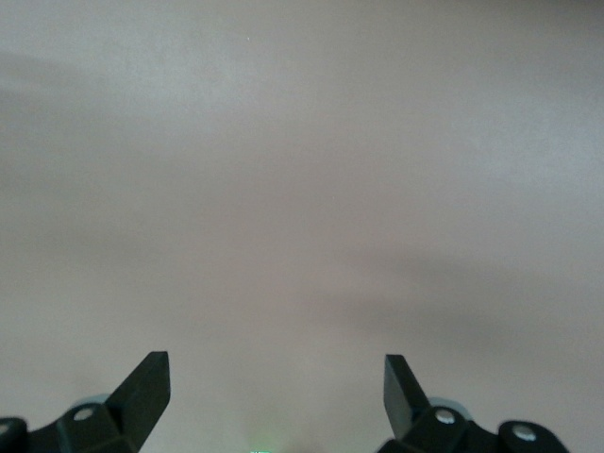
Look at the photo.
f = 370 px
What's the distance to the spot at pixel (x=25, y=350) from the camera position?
Around 629 millimetres.
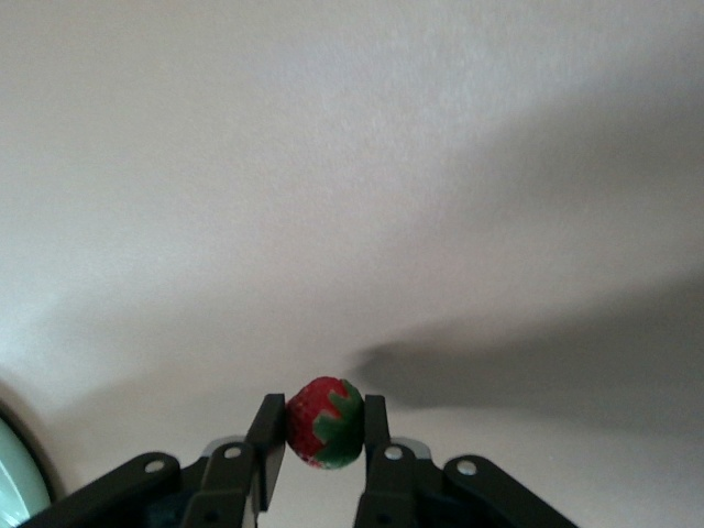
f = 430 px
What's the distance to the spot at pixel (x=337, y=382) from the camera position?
Around 154 millimetres.
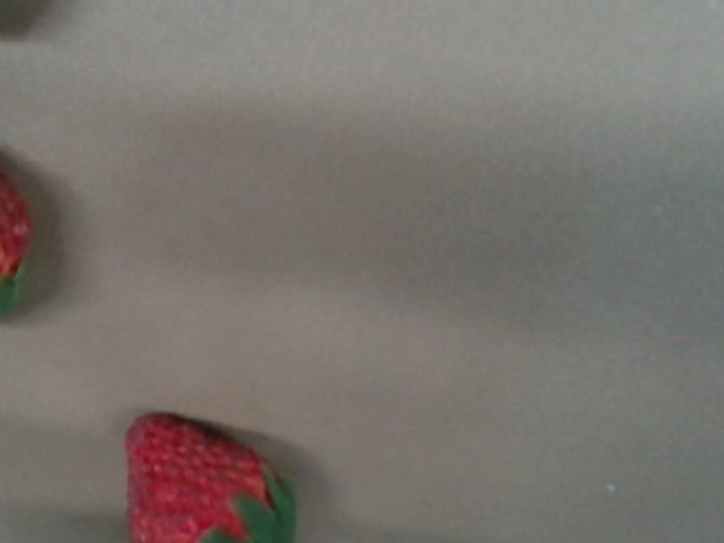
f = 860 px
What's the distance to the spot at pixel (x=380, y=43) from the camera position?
Around 150 millimetres.
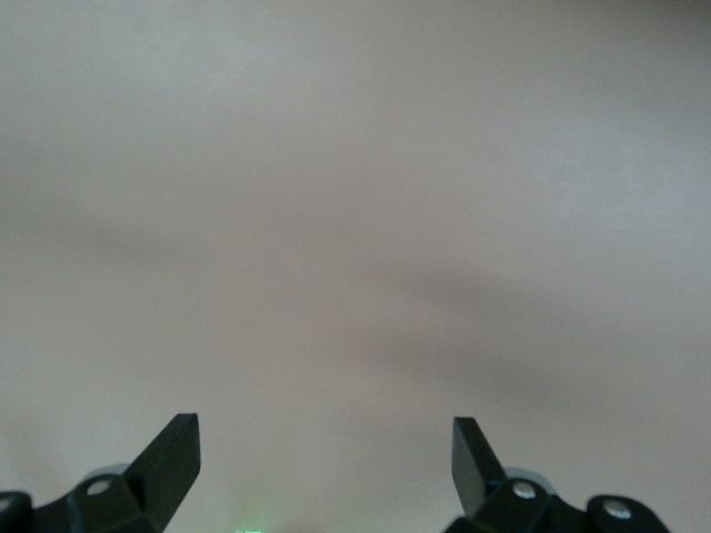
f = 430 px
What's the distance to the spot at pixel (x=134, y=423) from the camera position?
Around 581 millimetres.
